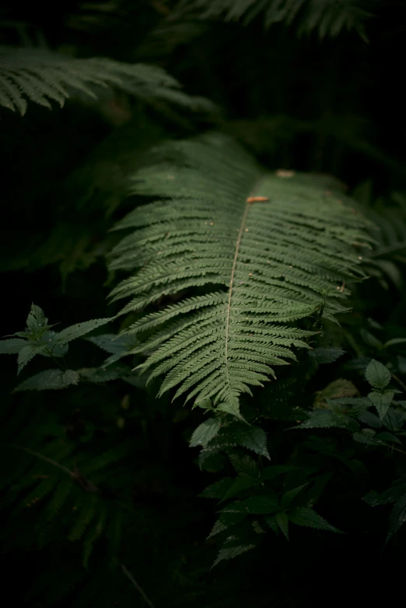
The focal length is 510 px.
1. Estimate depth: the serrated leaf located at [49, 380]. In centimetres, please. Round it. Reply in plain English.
I'd say 47 cm.
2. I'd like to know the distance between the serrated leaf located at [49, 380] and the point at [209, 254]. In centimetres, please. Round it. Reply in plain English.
Around 19 cm.
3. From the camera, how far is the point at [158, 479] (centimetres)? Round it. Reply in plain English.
Around 52 cm.
